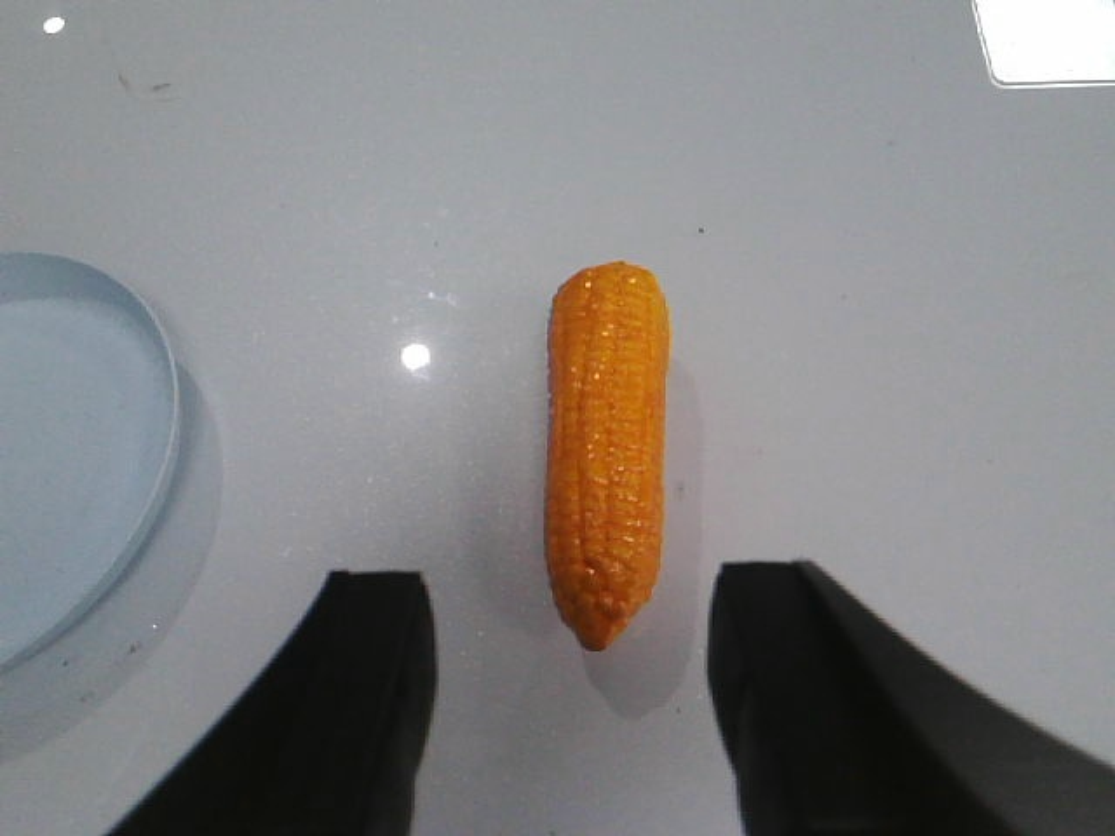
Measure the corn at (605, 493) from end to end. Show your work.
True span ≈ 12.6 cm
Endpoints: (602, 649), (610, 264)
Apparent span = √((610 - 602)² + (649 - 264)²) = 385 px
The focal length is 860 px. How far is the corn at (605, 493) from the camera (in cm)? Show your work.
Distance from the camera = focal length × true span / apparent span = 860 × 12.6 / 385 = 28.1 cm
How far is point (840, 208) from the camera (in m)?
0.361
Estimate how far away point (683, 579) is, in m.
0.295
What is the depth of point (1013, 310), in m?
0.333
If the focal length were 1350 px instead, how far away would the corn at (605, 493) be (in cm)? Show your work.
Distance from the camera = focal length × true span / apparent span = 1350 × 12.6 / 385 = 44.2 cm
